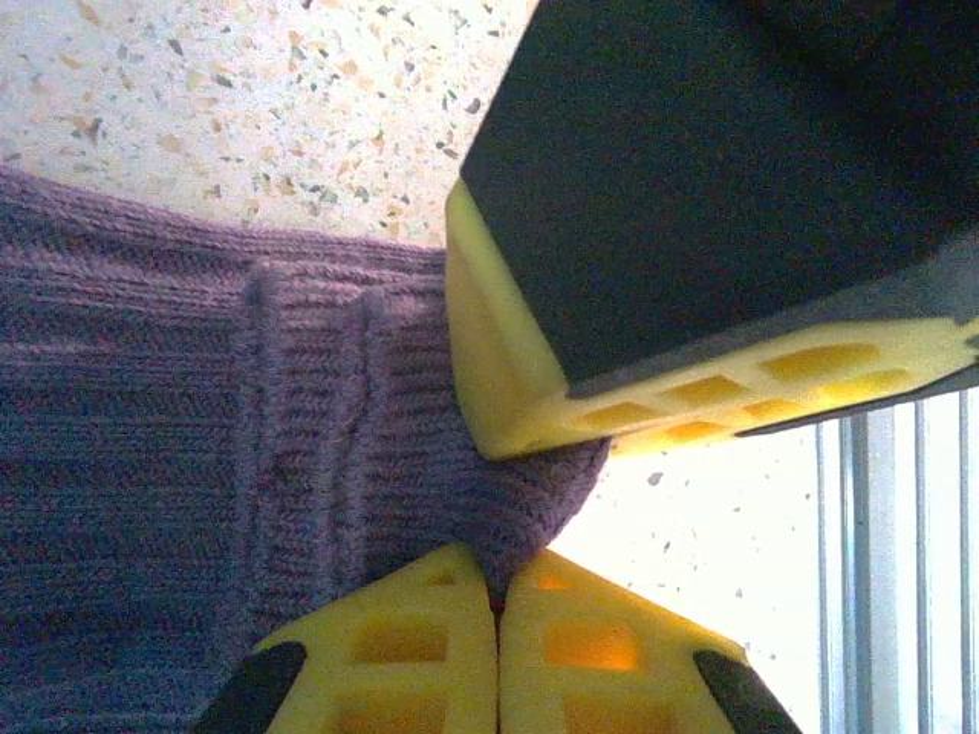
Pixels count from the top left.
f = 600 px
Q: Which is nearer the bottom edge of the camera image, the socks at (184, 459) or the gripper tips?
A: the gripper tips
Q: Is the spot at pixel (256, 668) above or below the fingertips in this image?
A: below
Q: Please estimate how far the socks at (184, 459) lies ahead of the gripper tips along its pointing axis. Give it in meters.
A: approximately 0.010 m
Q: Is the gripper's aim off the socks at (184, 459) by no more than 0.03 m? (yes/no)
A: no
